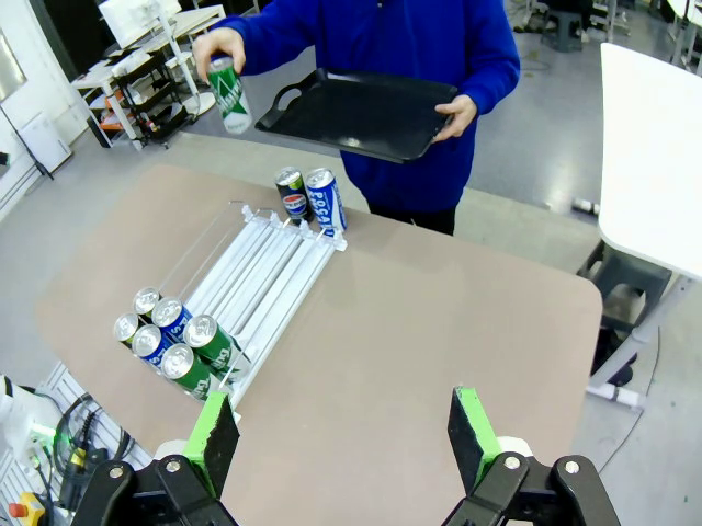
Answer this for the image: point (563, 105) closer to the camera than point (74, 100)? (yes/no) Yes
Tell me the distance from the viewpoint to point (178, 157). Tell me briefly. Maybe 2.67 metres.
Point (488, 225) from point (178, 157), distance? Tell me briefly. Around 2.19 metres.
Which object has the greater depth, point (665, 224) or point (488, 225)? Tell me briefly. The more distant is point (488, 225).
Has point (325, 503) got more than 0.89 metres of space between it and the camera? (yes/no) No
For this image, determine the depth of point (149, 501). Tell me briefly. Somewhere near 0.08 metres.
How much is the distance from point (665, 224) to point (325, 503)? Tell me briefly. That's roughly 0.84 metres.
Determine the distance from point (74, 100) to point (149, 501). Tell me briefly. roughly 4.48 metres
